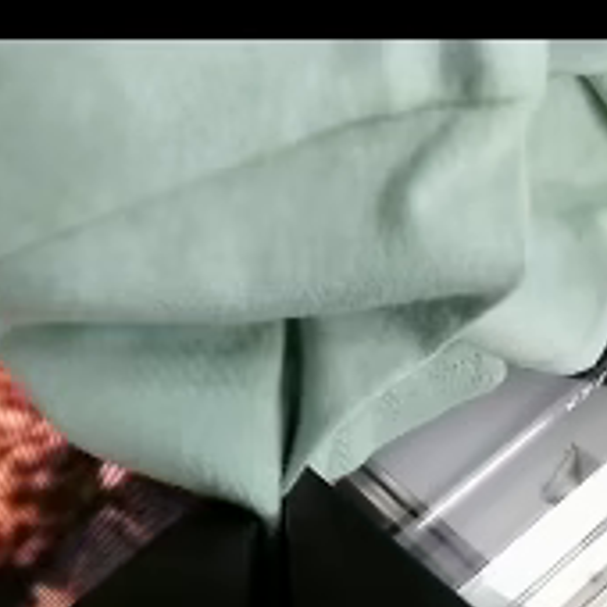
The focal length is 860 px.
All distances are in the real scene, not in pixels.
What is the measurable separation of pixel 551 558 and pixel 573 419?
0.060 m

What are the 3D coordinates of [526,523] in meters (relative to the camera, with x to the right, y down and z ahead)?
(0.088, 0.087, 0.338)

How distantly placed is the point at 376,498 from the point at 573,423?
3.80 inches

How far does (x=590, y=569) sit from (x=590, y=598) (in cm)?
2.1

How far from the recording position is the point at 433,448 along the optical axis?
12.25 inches

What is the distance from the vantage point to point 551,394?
1.110 ft

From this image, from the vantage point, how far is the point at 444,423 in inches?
12.11

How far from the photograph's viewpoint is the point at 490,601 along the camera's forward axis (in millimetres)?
346

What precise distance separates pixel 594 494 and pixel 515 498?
0.038 meters

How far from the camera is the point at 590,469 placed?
1.139 ft

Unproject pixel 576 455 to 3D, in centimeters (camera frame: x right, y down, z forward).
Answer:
(11.0, 6.1, 34.8)

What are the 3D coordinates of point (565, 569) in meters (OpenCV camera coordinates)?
(0.113, 0.115, 0.369)

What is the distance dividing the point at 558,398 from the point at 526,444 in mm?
22

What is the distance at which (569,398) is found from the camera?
0.345 metres

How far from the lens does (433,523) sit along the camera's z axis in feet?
1.075

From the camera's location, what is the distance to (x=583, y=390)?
0.349 metres

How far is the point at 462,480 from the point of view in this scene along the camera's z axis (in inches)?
12.96
